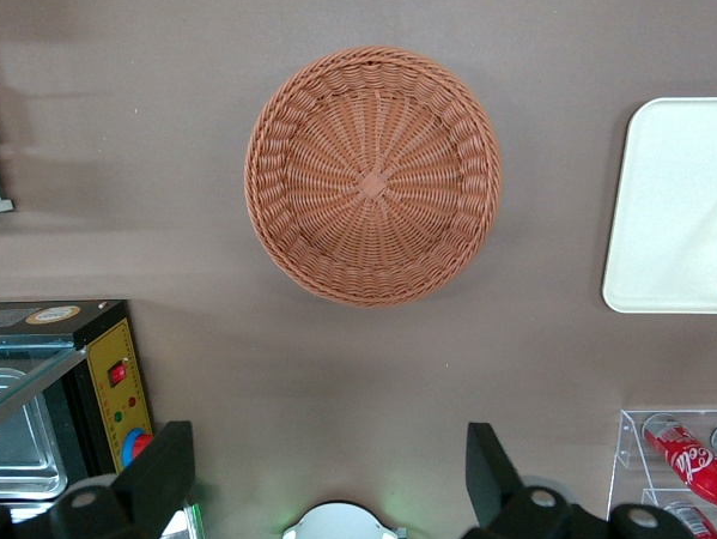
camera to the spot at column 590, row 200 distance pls approx. 57.3 cm
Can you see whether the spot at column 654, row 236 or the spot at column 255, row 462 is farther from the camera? the spot at column 255, row 462
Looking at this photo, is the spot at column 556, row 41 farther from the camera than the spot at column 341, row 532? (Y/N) N
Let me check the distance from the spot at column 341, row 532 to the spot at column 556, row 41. approx. 71.0 cm
